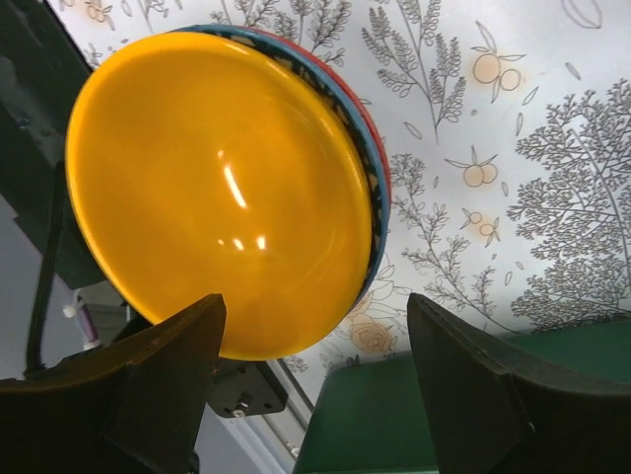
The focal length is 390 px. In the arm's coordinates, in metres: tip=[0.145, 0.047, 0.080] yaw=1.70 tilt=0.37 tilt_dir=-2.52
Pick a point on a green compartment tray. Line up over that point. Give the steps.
Green compartment tray: pixel (394, 415)
Where the gripper would land: (312, 291)
Gap right in the image: about 0.041 m
Gap up in the image: about -0.095 m
Image right, in the arm's axes = (cos(yaw), sin(yaw)) = (cos(1.70), sin(1.70)) = (-0.129, 0.992)
Image up, in the arm's axes = (-sin(yaw), cos(yaw)) = (-0.992, -0.129)
Move = gap right * image right + gap up * image up = 0.041 * (-0.129, 0.992) + (-0.095) * (-0.992, -0.129) = (0.089, 0.053) m
New position = tip + move = (0.145, 0.047) + (0.089, 0.053) = (0.234, 0.100) m
Distance to move = sqrt(0.089^2 + 0.053^2) = 0.104 m
Lined up before moving (within 0.02 m)? 0.104 >= 0.02, so no
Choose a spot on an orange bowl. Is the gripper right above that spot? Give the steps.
Orange bowl: pixel (217, 188)
Where the gripper would land: (312, 291)
Gap right in the image: about -0.047 m
Gap up in the image: about 0.027 m
Image right, in the arm's axes = (cos(yaw), sin(yaw)) = (cos(1.70), sin(1.70)) = (-0.129, 0.992)
Image up, in the arm's axes = (-sin(yaw), cos(yaw)) = (-0.992, -0.129)
Move = gap right * image right + gap up * image up = -0.047 * (-0.129, 0.992) + 0.027 * (-0.992, -0.129) = (-0.021, -0.050) m
New position = tip + move = (0.145, 0.047) + (-0.021, -0.050) = (0.124, -0.003) m
Distance to move = sqrt((-0.021)^2 + (-0.050)^2) = 0.054 m
Lined up (within 0.02 m)? 0.054 >= 0.02, so no
